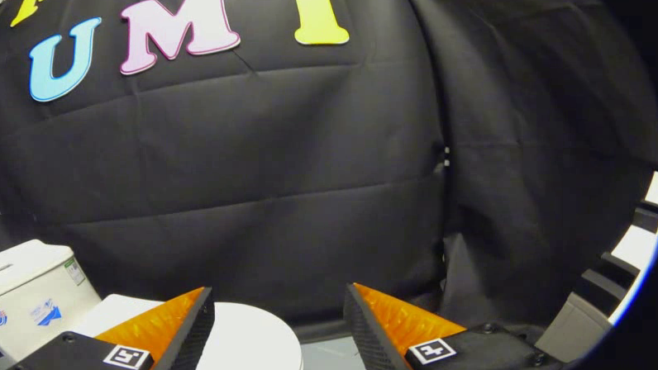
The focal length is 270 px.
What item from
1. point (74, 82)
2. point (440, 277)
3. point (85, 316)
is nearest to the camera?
point (85, 316)

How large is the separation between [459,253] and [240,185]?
756 millimetres

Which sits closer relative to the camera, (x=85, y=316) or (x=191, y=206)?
(x=85, y=316)

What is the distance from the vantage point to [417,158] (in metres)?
0.785

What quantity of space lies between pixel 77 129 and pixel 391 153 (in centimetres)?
99.2

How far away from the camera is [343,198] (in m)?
0.776

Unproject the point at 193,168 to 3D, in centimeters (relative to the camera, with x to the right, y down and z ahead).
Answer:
(-37.0, -4.9, 66.2)

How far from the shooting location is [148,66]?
54.7 centimetres

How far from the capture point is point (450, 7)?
1.775 ft

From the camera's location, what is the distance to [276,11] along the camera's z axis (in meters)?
0.601

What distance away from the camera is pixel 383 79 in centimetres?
71.2

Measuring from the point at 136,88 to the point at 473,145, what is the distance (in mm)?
985

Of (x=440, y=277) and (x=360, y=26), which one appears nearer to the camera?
(x=360, y=26)

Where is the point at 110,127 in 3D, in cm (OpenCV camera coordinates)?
(-62.9, -18.9, 56.5)

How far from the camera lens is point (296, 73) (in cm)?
66.4

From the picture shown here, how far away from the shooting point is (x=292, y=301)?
0.829 metres

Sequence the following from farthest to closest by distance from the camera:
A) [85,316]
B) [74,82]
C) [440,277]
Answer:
[440,277] > [74,82] > [85,316]

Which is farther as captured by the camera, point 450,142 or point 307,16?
point 450,142

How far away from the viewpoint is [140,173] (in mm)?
625

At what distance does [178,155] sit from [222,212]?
0.736 feet

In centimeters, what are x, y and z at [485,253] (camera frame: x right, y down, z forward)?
(50.3, 24.5, 70.1)

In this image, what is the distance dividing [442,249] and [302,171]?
639 millimetres

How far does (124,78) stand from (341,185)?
0.746 m
